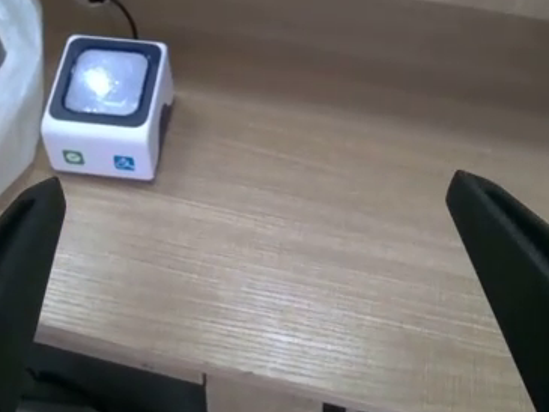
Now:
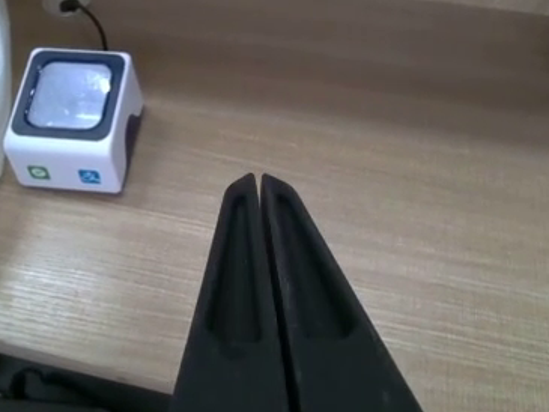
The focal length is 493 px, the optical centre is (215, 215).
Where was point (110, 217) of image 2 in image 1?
[142, 203]
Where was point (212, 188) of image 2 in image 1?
[243, 178]
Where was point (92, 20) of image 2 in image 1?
[122, 11]
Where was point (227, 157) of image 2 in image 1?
[257, 148]
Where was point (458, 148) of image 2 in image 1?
[480, 147]
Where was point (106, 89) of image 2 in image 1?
[142, 77]
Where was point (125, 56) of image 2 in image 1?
[162, 46]
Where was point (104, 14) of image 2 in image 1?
[133, 5]
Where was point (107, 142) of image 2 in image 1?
[144, 128]
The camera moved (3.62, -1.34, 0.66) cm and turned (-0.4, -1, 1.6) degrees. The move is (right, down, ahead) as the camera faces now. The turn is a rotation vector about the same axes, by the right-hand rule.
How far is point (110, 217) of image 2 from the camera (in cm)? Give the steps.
In image 1: (142, 203)
Lens distortion: small
With the camera's turn undone = (142, 203) rotated by (0.4, 1, -1.6) degrees = (150, 202)
Shift in x = 150 - 110 = 40 px
Pixels from centre = 150 - 215 = -65 px
Depth = (focal length * move right - pixels from centre * move ahead) / shift = (493 * 3.62 - (-65) * 0.66) / 40 = (1784.66 - (-42.9)) / 40 = 1827.56 / 40 = 45.7 cm
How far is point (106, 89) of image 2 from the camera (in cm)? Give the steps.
In image 1: (142, 77)
Lens distortion: small
With the camera's turn undone = (142, 77) rotated by (0.4, 1, -1.6) degrees = (147, 76)
Shift in x = 147 - 106 = 41 px
Pixels from centre = 147 - 215 = -68 px
Depth = (focal length * move right - pixels from centre * move ahead) / shift = (493 * 3.62 - (-68) * 0.66) / 41 = (1784.66 - (-44.88)) / 41 = 1829.54 / 41 = 44.6 cm
